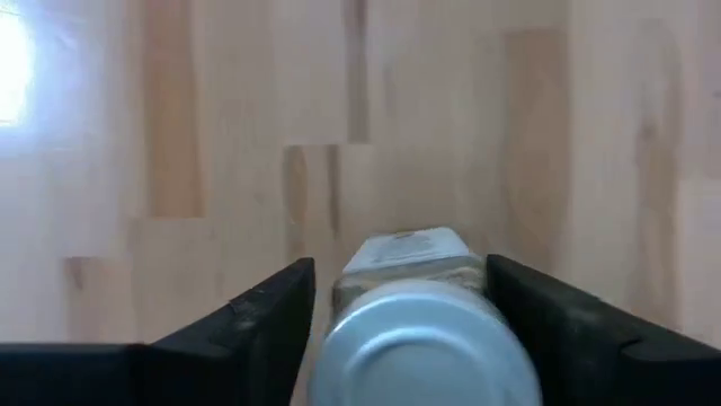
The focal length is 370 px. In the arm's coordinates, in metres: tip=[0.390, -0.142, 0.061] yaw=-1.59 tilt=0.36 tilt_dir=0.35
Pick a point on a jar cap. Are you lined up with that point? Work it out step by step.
Jar cap: pixel (421, 344)
Where the gripper would land: (397, 269)
Gap right in the image ≈ 0.007 m
Gap up in the image ≈ -0.007 m
Image right, in the arm's axes = (cos(yaw), sin(yaw)) = (cos(-1.59), sin(-1.59)) = (-0.019, -1.000)
Image up, in the arm's axes = (-sin(yaw), cos(yaw)) = (1.000, -0.019)
Move = gap right * image right + gap up * image up = 0.007 * (-0.019, -1.000) + (-0.007) * (1.000, -0.019) = (-0.007, -0.007) m
Goal = tip + move = (0.390, -0.142) + (-0.007, -0.007) = (0.383, -0.149) m
Length of the move = sqrt((-0.007)^2 + (-0.007)^2) = 0.010 m
Lined up (within 0.02 m)? 0.010 < 0.02, so yes
